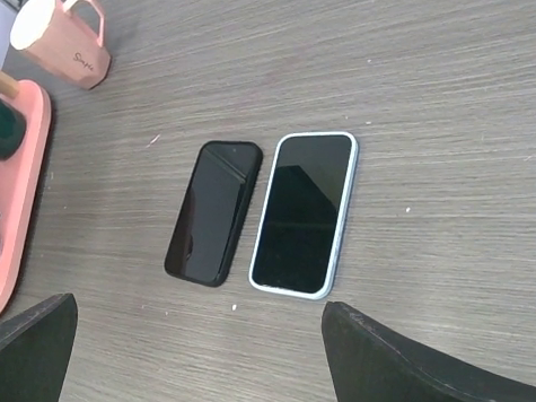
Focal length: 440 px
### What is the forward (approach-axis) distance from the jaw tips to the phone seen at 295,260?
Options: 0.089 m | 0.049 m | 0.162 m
0.162 m

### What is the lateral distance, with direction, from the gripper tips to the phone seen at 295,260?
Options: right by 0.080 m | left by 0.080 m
right by 0.080 m

